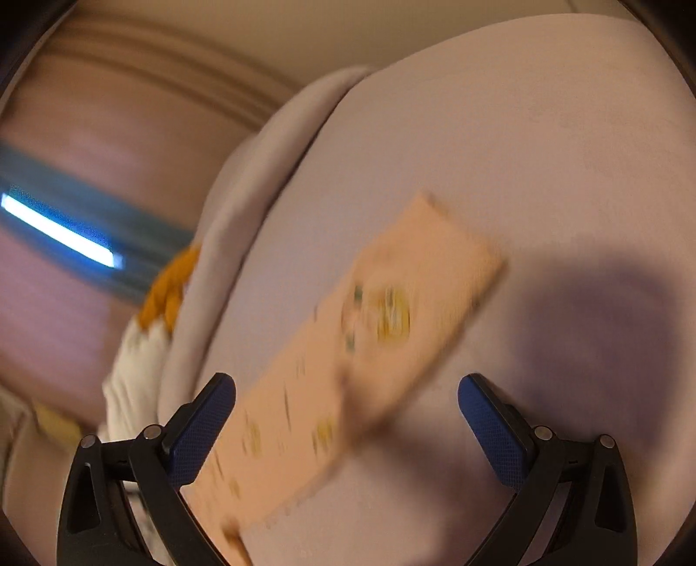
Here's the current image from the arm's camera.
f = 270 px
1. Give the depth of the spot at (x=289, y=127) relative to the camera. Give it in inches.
15.7
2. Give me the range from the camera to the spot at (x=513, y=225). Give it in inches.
5.1
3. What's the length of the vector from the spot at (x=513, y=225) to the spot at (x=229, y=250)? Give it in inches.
17.7
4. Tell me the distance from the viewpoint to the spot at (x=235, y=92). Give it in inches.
35.2
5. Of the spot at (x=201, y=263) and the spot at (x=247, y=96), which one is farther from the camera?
spot at (x=247, y=96)
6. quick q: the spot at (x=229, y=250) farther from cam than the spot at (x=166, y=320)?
no
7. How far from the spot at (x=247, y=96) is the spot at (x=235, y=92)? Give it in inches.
2.5
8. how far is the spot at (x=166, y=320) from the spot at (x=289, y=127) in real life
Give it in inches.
21.5
